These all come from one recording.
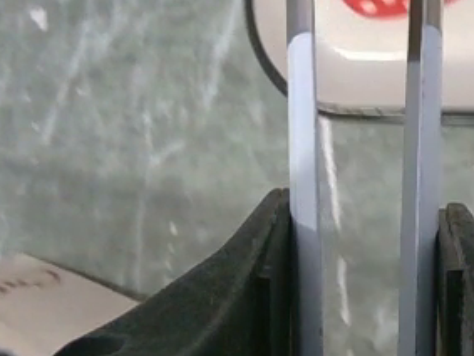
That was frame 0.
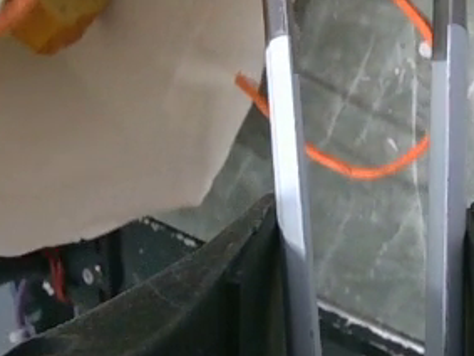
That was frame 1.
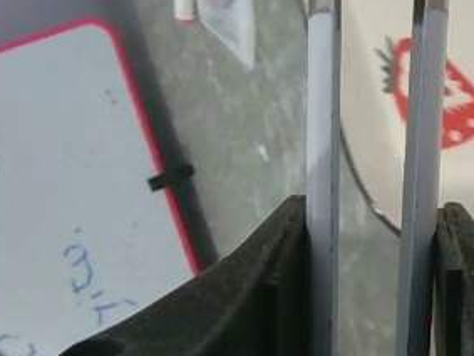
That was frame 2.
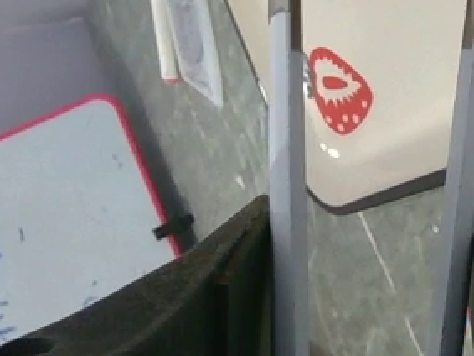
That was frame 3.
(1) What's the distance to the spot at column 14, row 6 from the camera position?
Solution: 829 mm
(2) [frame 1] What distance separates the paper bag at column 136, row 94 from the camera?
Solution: 384 mm
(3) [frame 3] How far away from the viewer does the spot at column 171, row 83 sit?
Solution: 646 mm
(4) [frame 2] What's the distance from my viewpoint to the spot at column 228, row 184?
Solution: 586 mm
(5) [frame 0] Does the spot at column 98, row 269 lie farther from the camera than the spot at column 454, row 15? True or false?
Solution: true
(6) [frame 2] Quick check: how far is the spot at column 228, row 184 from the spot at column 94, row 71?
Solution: 180 mm
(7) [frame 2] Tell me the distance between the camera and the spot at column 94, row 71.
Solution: 680 mm
